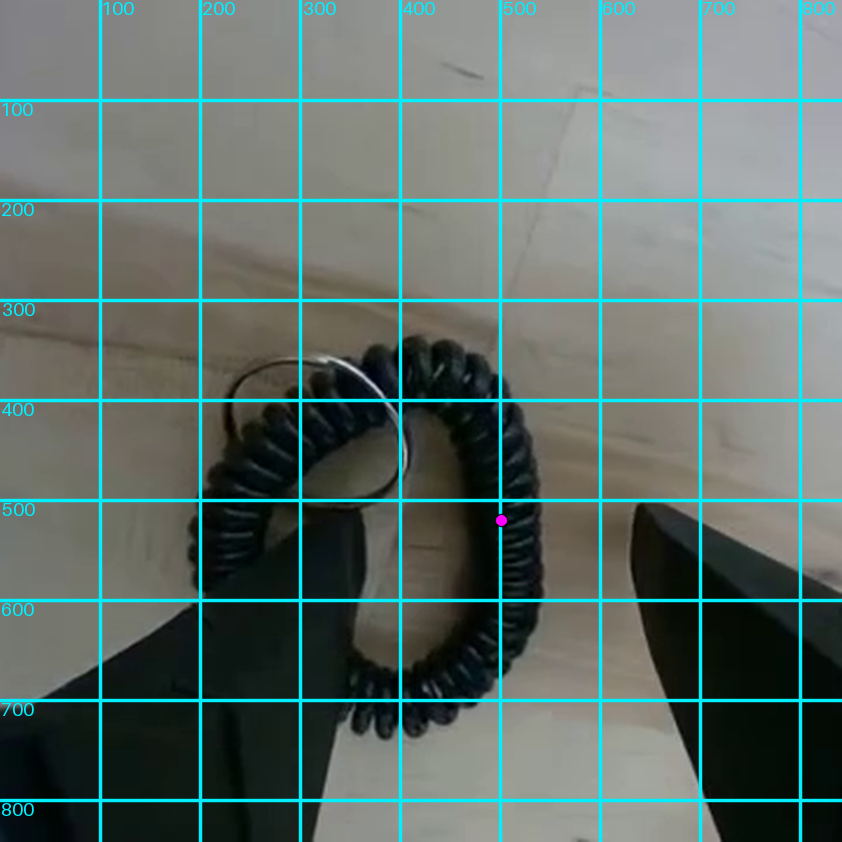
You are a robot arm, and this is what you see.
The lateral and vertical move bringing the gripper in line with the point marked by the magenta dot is 0.2 cm to the left and 0.7 cm up.
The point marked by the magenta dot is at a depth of 10.2 cm.
